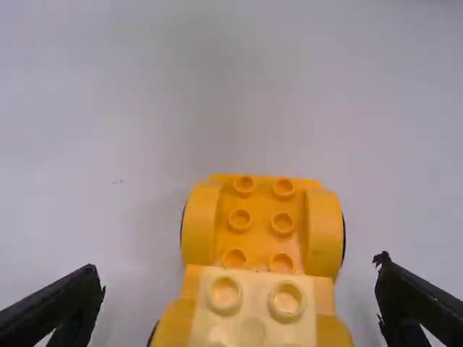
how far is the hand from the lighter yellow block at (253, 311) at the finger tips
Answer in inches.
Around 0.8 inches to the lighter yellow block at (253, 311).
